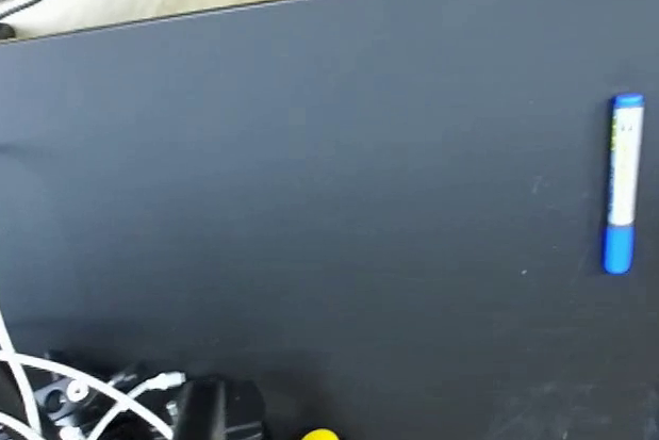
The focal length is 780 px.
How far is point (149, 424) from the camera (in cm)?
58.4
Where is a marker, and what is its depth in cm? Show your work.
Position in the image: (626, 111)
Edges: (618, 274), (629, 93)
Size in the image = sqrt((629 - 618)**2 + (274 - 93)**2) = 181 px
Physical size ~ 13.3 cm
Depth = focal length * physical size / size in the image = 780 * 13.3 / 181 = 57.3 cm
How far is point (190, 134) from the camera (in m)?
0.54
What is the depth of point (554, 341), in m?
0.62
